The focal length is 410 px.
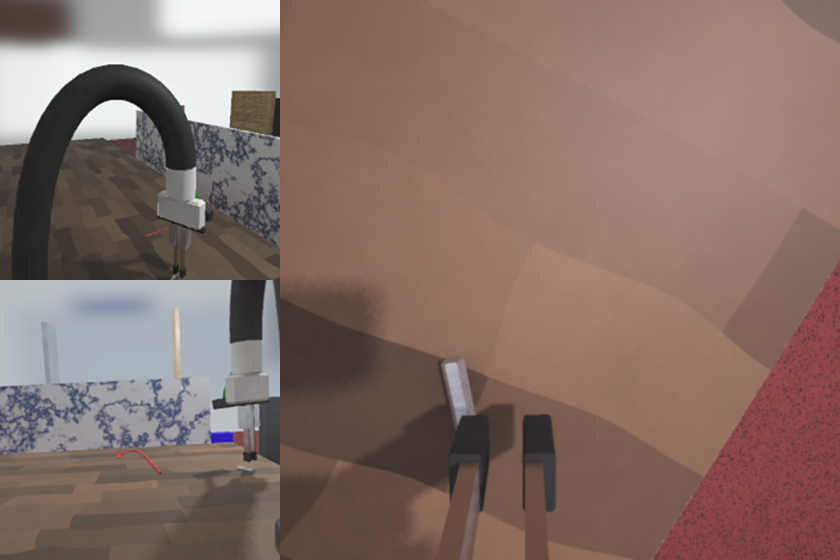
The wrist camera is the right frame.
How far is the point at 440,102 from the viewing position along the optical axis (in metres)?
0.120

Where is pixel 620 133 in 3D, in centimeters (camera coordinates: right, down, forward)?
(1.8, -4.5, 12.7)

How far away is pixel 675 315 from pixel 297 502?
0.147 meters

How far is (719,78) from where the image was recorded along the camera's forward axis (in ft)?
0.418

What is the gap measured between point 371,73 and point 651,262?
10.2 centimetres

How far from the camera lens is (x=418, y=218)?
12.6cm

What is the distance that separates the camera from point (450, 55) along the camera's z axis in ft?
0.387

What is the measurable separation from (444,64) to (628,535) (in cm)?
17.2

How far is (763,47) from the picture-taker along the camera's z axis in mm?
127

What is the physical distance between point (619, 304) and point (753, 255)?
0.046 meters

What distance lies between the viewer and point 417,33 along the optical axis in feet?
0.380

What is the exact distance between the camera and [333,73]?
115 mm

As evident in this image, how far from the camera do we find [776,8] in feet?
0.411

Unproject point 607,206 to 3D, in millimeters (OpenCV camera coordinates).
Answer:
(15, -23, 131)

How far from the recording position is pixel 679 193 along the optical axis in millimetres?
133

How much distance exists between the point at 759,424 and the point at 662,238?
2.913ft

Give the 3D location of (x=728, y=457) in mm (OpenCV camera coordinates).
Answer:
(348, 369, 887)

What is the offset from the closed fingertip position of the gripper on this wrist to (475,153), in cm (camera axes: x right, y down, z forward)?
(-1.0, -8.5, 0.3)

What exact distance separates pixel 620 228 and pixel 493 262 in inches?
1.65
